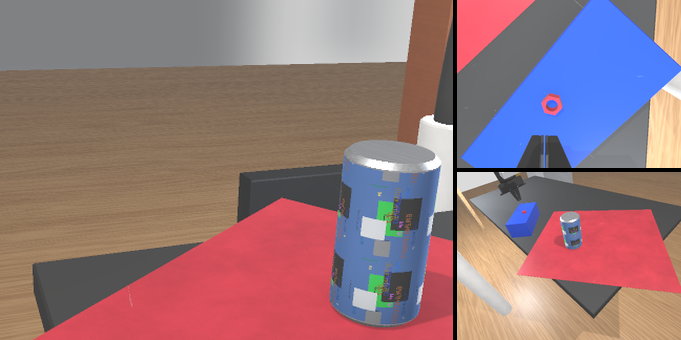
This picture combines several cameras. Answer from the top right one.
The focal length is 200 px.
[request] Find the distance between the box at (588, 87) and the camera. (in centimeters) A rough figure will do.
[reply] 18cm
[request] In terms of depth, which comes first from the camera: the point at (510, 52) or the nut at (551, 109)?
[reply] the nut at (551, 109)
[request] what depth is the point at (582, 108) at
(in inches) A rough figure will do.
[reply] 7in
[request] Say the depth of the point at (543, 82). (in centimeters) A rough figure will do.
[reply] 17cm
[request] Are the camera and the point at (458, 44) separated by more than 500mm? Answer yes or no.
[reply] no
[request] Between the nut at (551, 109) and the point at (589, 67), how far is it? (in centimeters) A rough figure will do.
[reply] 5cm
